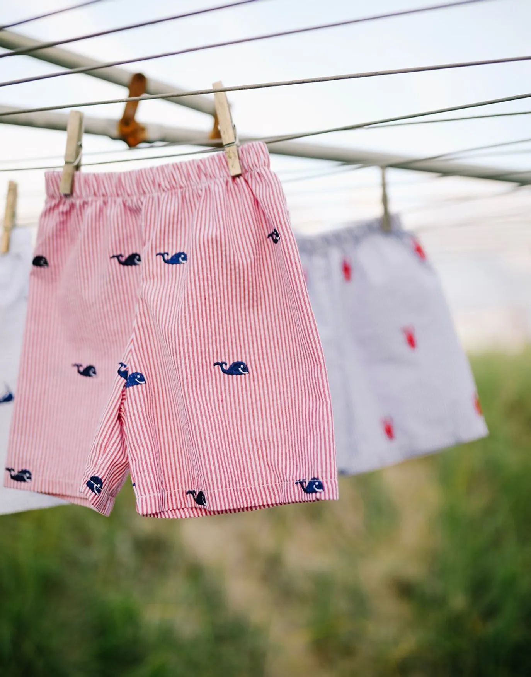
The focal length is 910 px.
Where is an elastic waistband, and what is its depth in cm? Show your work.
Location: (159, 176)
Opposite edges: (47, 192), (268, 157)
Span in pixels = √((268 − 47)² + (192 − 157)²) = 224 px
Physical span ≈ 19.4 cm
Distance = focal length × physical span / span in pixels = 910 × 19.4 / 224 = 78.8 cm
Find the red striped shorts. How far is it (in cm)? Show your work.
Location: (172, 347)
Opposite edges: (154, 168), (191, 514)
Span in pixels = √((191 − 154)² + (514 − 168)²) = 348 px
Physical span ≈ 29.1 cm
Distance = focal length × physical span / span in pixels = 910 × 29.1 / 348 = 76.1 cm
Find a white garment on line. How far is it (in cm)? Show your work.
Location: (387, 347)
Opposite edges: (350, 225), (419, 454)
Span in pixels = √((419 − 350)² + (454 − 225)²) = 239 px
Physical span ≈ 26.3 cm
Distance = focal length × physical span / span in pixels = 910 × 26.3 / 239 = 100.1 cm
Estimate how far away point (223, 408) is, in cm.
75.0
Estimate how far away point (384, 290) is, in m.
0.993
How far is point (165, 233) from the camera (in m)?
0.776
